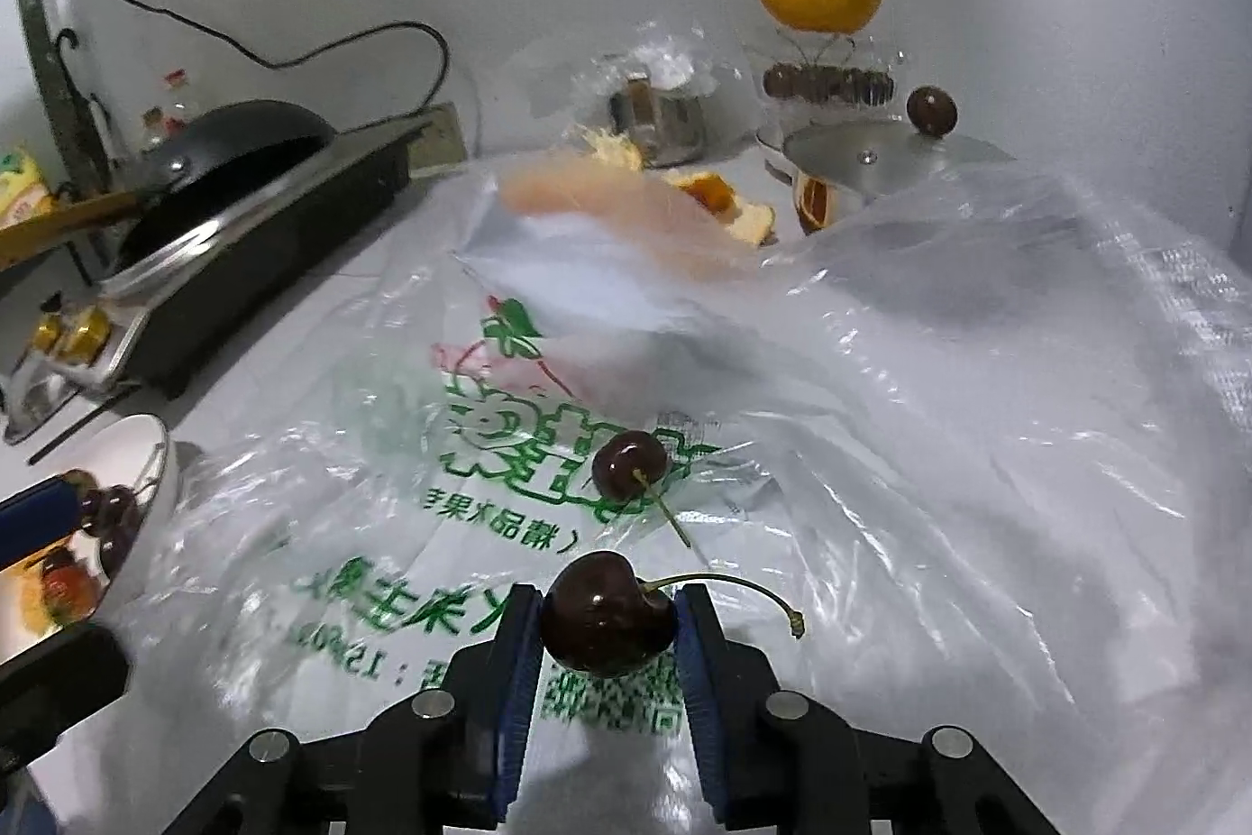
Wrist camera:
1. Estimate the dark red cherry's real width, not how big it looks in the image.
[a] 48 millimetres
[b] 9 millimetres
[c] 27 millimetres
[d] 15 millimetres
[c] 27 millimetres
